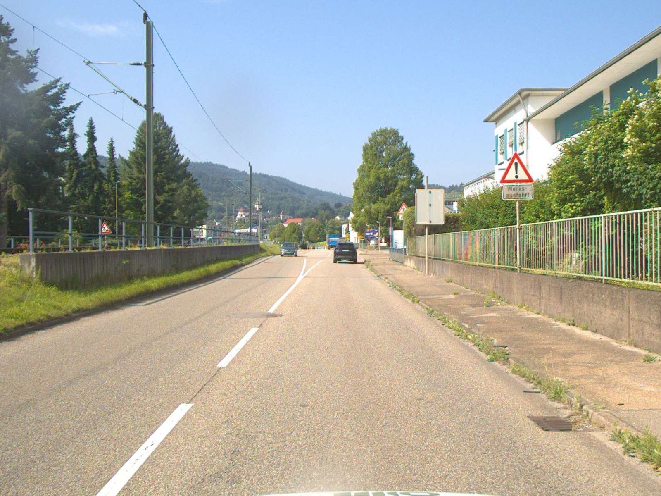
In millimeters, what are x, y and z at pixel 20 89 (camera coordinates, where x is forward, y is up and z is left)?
(52454, 11729, 24015)

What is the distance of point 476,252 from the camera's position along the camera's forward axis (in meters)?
21.3

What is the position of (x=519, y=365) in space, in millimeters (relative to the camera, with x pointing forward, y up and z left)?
(8279, -1393, -2361)

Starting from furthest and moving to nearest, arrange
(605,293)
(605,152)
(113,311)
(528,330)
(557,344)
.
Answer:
(113,311) → (605,152) → (528,330) → (605,293) → (557,344)

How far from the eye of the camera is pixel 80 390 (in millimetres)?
7060

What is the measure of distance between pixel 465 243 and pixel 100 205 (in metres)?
64.2

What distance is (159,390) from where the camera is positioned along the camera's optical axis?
7.04 m

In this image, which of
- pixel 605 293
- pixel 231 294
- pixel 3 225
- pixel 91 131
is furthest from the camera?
pixel 91 131

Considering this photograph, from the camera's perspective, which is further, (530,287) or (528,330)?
(530,287)

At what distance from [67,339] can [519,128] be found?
91.5ft

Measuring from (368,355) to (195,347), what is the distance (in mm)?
2683

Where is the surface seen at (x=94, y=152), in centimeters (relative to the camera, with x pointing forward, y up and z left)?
(7927, 1071, 2767)

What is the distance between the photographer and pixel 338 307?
16.8 m

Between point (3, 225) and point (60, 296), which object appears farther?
point (3, 225)

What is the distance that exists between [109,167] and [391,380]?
77.1 meters

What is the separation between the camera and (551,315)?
43.4 feet

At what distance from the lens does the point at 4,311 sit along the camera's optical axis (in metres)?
11.7

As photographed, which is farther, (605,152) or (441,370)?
(605,152)

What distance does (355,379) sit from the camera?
7.76 metres

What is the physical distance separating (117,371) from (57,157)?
50297mm

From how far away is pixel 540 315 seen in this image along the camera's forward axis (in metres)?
13.6

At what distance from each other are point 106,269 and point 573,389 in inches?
639

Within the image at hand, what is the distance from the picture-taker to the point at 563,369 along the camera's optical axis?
7777mm
